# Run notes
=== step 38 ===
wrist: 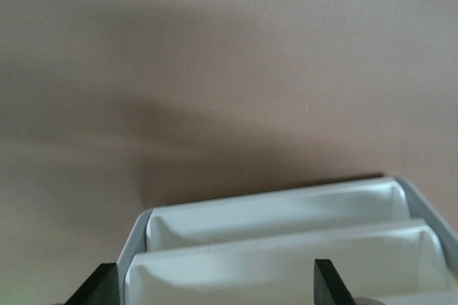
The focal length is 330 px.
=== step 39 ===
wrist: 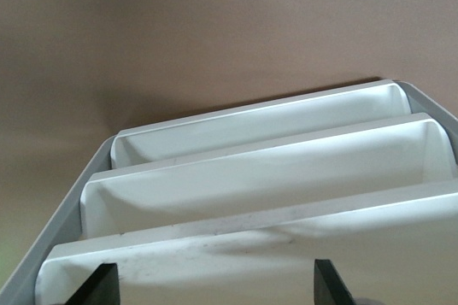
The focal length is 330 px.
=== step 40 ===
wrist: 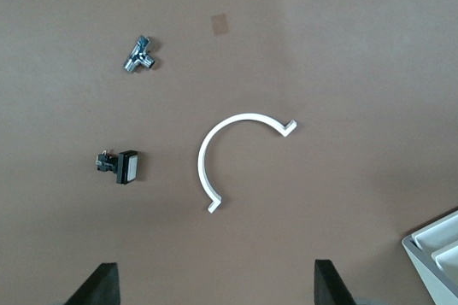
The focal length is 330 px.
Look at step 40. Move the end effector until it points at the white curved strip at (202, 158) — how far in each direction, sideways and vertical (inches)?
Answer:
1.9 to the left, 0.3 up
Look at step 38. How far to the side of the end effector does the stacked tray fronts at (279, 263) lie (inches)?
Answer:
1.8 to the right
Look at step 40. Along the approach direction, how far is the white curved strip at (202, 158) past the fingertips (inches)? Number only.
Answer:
14.1
